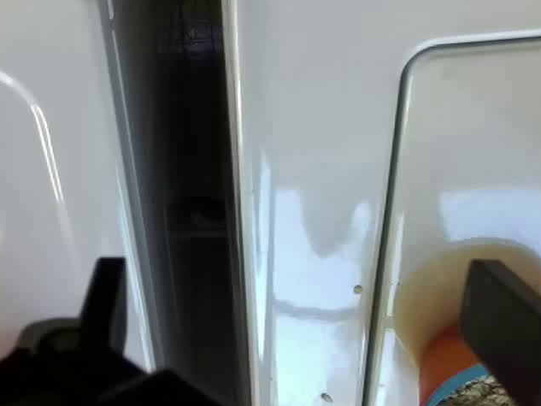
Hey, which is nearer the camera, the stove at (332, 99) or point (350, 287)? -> stove at (332, 99)
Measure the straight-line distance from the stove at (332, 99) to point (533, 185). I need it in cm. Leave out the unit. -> 13.7
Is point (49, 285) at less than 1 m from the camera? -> yes
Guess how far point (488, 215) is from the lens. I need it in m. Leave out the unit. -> 0.418
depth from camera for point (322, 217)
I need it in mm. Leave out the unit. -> 411
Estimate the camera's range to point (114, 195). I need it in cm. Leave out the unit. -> 39.1
